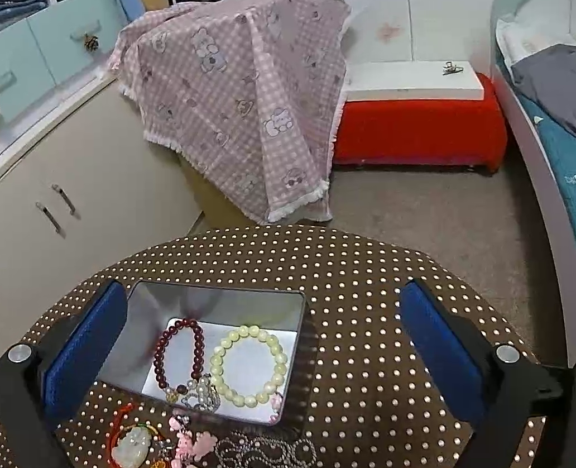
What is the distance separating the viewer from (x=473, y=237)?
1107mm

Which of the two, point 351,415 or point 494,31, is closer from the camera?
point 351,415

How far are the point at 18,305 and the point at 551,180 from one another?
138.7 centimetres

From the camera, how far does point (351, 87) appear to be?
124.1cm

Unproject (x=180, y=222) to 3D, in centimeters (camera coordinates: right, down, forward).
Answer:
(-40.6, -3.8, 125.7)

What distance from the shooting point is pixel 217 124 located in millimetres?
956

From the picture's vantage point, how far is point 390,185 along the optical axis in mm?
1373

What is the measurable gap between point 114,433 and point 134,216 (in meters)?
0.896

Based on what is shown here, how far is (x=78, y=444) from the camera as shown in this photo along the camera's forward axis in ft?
0.734

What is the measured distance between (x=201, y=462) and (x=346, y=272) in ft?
0.664

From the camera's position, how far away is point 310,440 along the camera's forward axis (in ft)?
0.706

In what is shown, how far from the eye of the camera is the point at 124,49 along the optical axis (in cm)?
84.9

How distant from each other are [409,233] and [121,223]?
976mm

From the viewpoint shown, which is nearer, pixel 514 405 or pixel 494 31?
pixel 514 405

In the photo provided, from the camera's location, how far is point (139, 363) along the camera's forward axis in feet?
0.840

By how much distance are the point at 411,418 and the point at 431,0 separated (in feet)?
4.822

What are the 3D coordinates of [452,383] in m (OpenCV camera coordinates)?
(0.043, 0.040, 0.077)

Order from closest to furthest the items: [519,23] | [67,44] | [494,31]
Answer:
[67,44]
[519,23]
[494,31]

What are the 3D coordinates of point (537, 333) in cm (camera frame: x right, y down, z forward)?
(75.3, 32.7, 81.3)

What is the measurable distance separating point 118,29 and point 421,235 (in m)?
1.276

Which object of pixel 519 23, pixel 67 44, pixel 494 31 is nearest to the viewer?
pixel 67 44

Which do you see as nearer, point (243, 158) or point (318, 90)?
point (243, 158)

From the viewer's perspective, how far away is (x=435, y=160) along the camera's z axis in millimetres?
1289
